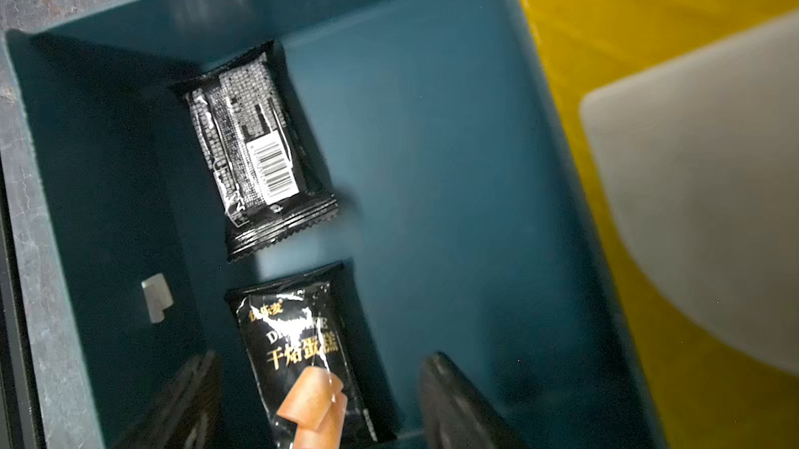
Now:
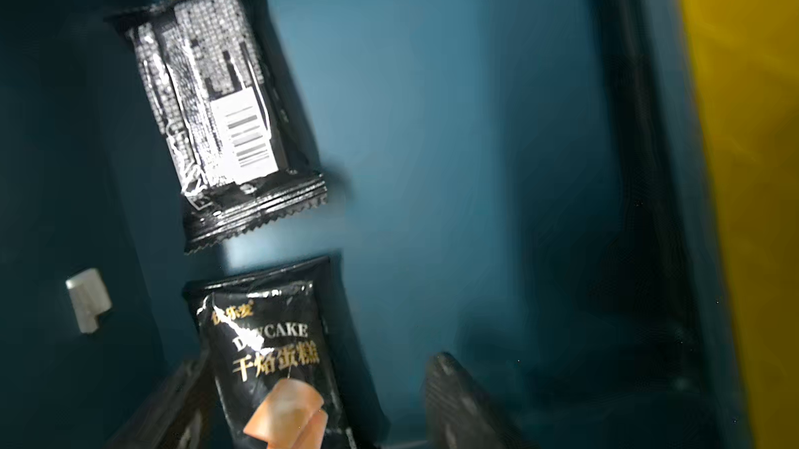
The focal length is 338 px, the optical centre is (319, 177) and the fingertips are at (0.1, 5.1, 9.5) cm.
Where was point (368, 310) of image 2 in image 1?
[377, 306]
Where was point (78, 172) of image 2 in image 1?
[149, 200]
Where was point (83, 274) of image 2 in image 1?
[153, 277]
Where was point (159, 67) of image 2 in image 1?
[208, 119]
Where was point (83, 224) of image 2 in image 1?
[152, 239]
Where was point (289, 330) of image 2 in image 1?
[312, 324]
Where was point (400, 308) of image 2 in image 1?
[405, 304]
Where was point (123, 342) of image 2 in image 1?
[179, 336]
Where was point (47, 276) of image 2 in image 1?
[129, 278]
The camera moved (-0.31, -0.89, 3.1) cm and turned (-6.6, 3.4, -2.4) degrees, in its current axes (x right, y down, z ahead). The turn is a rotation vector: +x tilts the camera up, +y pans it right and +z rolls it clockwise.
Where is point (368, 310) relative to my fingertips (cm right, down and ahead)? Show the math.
In image 1: (377, 306)
Lens distortion: small
Corrected for the turn = (377, 306) rotated by (6.6, -3.4, 2.4) degrees = (350, 264)
Shift in y = 264 - 310 = -46 px
Pixels from centre = 264 - 177 = 87 px
Depth = (focal length · move down - pixels from centre · move ahead) / shift = (338 · (-0.89) - 87 · 3.1) / (-46) = (-300.82 - 269.7) / (-46) = -570.52 / (-46) = 12.4 cm
Right of the camera ≈ 1.8 cm
Down from the camera ≈ 4.6 cm
From the fingertips = (right, down, depth) - fingertips = (1.8, 4.6, 12.4) - (0.1, 5.1, 9.5) = (1.7, -0.5, 2.9) cm
Is that point where the fingertips would close? no
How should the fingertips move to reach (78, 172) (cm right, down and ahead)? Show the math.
In image 1: (149, 200)
Lens distortion: small
Corrected for the turn = (149, 200) rotated by (6.6, -3.4, 2.4) degrees = (123, 153)
Shift in x = 123 - 78 = 45 px
Pixels from centre = 123 - 319 = -196 px
Depth = (focal length · move right - pixels from centre · move ahead) / shift = (338 · (-0.31) - (-196) · 3.1) / 45 = (-104.78 - (-607.6)) / 45 = 502.82 / 45 = 11.2 cm
Right of the camera = (x - centre x) · depth / focal length = (78 - 319) · 11.2 / 338 = -8.0 cm
Down from the camera = (y - centre y) · depth / focal length = (172 - 177) · 11.2 / 338 = -0.2 cm
From the fingertips = (right, down, depth) - fingertips = (-8.0, -0.2, 11.2) - (0.1, 5.1, 9.5) = (-8.1, -5.3, 1.7) cm
Is that point where the fingertips would close? no
